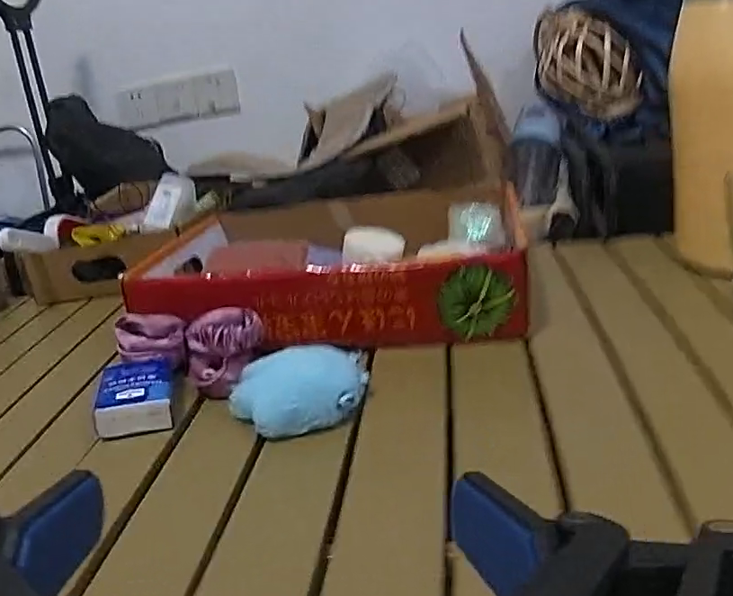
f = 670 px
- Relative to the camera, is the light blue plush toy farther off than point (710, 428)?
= yes
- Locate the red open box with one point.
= (349, 307)
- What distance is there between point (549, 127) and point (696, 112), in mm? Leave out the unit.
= 334
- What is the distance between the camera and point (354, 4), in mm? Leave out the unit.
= 1162
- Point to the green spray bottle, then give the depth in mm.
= not in view
